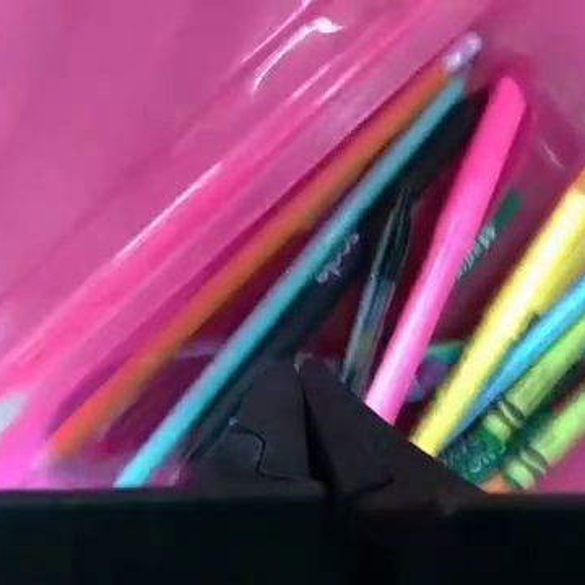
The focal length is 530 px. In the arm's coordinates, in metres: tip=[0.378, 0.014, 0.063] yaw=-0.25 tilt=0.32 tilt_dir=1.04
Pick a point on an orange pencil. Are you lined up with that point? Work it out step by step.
Orange pencil: at (298, 216)
Where the gripper would land: (273, 351)
Error right in the image ≈ 0.006 m
Error up in the image ≈ 0.041 m
Image right, in the arm's axes = (cos(yaw), sin(yaw)) = (cos(-0.25), sin(-0.25)) = (0.969, -0.247)
Image up, in the arm's axes = (-sin(yaw), cos(yaw)) = (0.247, 0.969)
Move = error right × image right + error up × image up = 0.006 × (0.969, -0.247) + 0.041 × (0.247, 0.969) = (0.016, 0.038) m
Goal = tip + move = (0.378, 0.014) + (0.016, 0.038) = (0.394, 0.052) m
Distance to move = √(0.016² + 0.038²) = 0.041 m
Lined up (within 0.02 m)? 0.041 ≥ 0.02, so no
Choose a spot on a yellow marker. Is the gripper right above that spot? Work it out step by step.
Yellow marker: at (580, 225)
Where the gripper would land: (273, 351)
Error right in the image ≈ 0.090 m
Error up in the image ≈ 0.039 m
Image right, in the arm's axes = (cos(yaw), sin(yaw)) = (cos(-0.25), sin(-0.25)) = (0.969, -0.247)
Image up, in the arm's axes = (-sin(yaw), cos(yaw)) = (0.247, 0.969)
Move = error right × image right + error up × image up = 0.090 × (0.969, -0.247) + 0.039 × (0.247, 0.969) = (0.097, 0.016) m
Goal = tip + move = (0.378, 0.014) + (0.097, 0.016) = (0.475, 0.030) m
Distance to move = √(0.097² + 0.016²) = 0.098 m
Lined up (within 0.02 m)? 0.098 ≥ 0.02, so no
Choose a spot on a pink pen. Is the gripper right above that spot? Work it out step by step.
Pink pen: at (468, 202)
Where the gripper would land: (273, 351)
Error right in the image ≈ 0.053 m
Error up in the image ≈ 0.044 m
Image right, in the arm's axes = (cos(yaw), sin(yaw)) = (cos(-0.25), sin(-0.25)) = (0.969, -0.247)
Image up, in the arm's axes = (-sin(yaw), cos(yaw)) = (0.247, 0.969)
Move = error right × image right + error up × image up = 0.053 × (0.969, -0.247) + 0.044 × (0.247, 0.969) = (0.062, 0.030) m
Goal = tip + move = (0.378, 0.014) + (0.062, 0.030) = (0.440, 0.044) m
Distance to move = √(0.062² + 0.030²) = 0.069 m
Lined up (within 0.02 m)? 0.069 ≥ 0.02, so no
